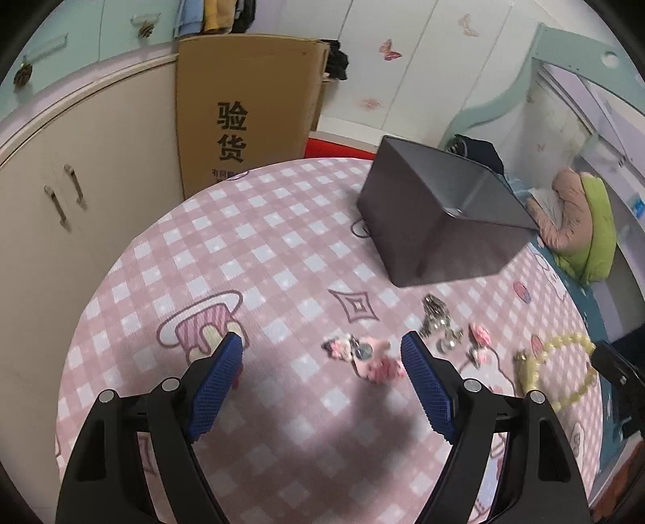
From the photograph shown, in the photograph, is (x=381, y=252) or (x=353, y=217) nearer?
(x=381, y=252)

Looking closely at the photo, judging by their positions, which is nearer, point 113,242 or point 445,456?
point 445,456

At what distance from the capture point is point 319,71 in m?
0.578

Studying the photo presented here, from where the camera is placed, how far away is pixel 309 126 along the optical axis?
0.819 m

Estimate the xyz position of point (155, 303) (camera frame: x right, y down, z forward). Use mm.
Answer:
(-98, 19, 120)

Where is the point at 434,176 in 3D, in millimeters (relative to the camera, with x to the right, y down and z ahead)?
(104, -89, 208)

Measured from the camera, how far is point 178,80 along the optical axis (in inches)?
19.93

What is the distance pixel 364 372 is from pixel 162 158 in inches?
35.10

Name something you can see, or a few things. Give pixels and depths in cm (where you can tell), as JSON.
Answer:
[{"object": "cream cupboard", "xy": [61, 202]}, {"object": "bracelet", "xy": [564, 371]}, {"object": "small round disc", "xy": [363, 355], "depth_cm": 13.3}]

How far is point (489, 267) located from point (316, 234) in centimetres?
15.5

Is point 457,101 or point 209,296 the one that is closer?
point 209,296

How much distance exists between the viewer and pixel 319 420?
107 mm

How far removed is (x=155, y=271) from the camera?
13.1cm

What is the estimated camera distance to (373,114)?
1.218 meters

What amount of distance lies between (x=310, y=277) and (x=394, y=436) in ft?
0.353

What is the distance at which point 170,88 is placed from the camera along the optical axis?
515mm

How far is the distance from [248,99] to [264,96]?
0.052m

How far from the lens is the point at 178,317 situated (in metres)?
0.119
